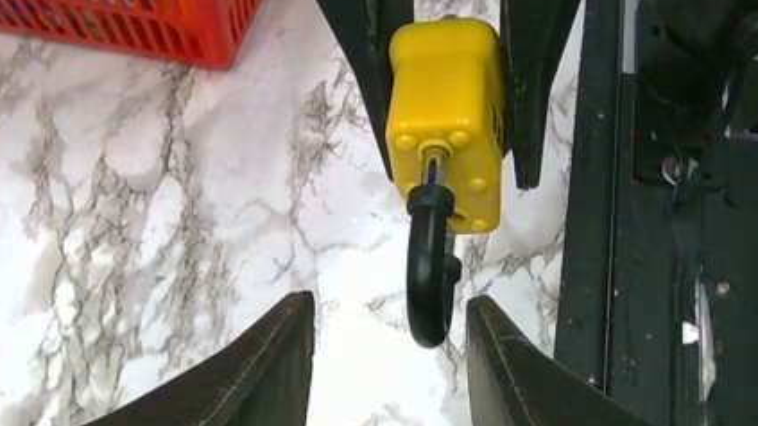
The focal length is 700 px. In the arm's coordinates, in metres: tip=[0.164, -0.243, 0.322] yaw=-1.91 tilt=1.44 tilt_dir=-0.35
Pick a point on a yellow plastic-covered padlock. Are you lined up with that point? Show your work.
Yellow plastic-covered padlock: pixel (447, 102)
Spot straight below the gripper: (389, 316)
Gap right in the picture ≈ 0.013 m
Gap up in the picture ≈ 0.046 m
Picture right, in the arm's axes = (cos(yaw), sin(yaw)) = (cos(-1.91), sin(-1.91)) = (-0.333, -0.943)
Picture up, in the arm's axes = (-sin(yaw), cos(yaw)) = (0.943, -0.333)
Move = gap right × picture right + gap up × picture up = 0.013 × (-0.333, -0.943) + 0.046 × (0.943, -0.333) = (0.039, -0.028) m
Target = tip + move = (0.164, -0.243) + (0.039, -0.028) = (0.203, -0.271) m
Distance to move = √(0.039² + (-0.028)²) = 0.048 m
Lined up (within 0.02 m)? 0.048 ≥ 0.02, so no
